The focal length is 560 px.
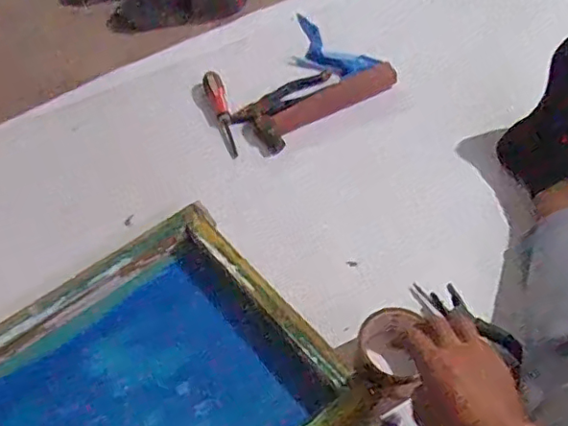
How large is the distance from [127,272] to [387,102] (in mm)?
502

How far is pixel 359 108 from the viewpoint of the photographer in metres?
0.903

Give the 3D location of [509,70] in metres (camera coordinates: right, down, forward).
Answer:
(0.394, -0.249, 0.981)

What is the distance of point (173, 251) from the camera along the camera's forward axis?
72.1 centimetres

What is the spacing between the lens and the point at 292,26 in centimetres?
97.7

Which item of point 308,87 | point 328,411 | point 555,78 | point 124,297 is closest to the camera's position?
point 328,411

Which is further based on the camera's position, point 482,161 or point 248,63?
point 248,63

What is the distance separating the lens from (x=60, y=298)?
27.15 inches

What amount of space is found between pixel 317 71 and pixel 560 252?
484 millimetres

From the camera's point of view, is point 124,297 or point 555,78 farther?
point 555,78

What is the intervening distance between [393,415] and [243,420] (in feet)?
0.541

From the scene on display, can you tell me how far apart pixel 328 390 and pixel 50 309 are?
0.351 meters

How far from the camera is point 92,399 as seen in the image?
25.35 inches

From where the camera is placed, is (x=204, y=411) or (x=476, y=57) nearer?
(x=204, y=411)

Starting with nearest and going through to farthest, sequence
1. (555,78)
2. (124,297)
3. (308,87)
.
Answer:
(124,297), (555,78), (308,87)

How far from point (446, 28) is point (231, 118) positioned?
0.436 m

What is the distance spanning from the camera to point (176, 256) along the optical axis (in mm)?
719

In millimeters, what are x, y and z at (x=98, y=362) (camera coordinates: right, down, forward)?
(-223, 179, 665)

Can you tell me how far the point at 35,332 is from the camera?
666 mm

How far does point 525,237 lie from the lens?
2.385ft

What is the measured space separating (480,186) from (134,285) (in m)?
0.495

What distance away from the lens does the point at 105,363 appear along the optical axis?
2.185 feet

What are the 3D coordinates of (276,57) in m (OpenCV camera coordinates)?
(-0.013, -0.270, 0.966)
